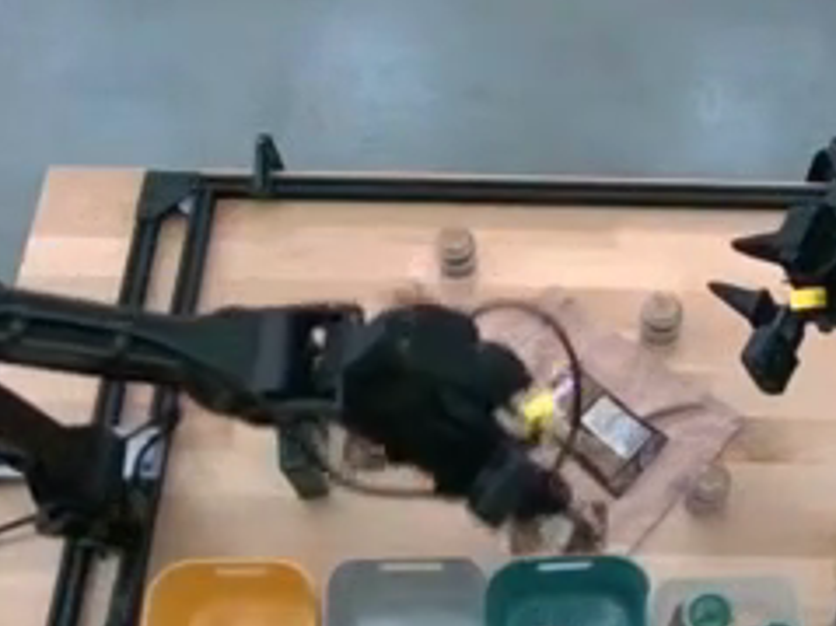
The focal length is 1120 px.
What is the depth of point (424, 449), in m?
0.791
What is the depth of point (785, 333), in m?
0.840
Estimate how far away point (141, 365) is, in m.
0.703
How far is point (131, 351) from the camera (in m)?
0.702
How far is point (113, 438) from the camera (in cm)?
93.4
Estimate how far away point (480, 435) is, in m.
0.806
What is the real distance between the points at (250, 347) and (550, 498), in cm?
25.7
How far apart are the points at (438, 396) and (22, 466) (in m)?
0.349
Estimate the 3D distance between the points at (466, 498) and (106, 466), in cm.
34.8
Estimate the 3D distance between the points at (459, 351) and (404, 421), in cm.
8.3
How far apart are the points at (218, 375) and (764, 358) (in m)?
0.388
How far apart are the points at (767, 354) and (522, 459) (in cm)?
21.0
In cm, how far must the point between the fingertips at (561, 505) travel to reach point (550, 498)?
1.8
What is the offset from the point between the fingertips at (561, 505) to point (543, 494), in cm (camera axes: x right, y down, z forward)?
-1.3, -1.0, -2.0
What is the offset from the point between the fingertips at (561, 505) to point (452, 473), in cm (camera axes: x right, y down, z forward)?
-7.7, -3.0, -6.4
